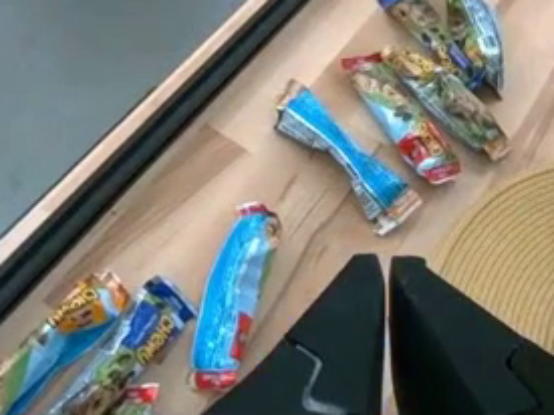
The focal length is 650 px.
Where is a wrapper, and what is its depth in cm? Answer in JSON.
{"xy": [389, 200], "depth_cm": 47.1}
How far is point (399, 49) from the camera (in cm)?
56.9
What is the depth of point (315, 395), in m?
0.062
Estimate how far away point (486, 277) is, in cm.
46.7
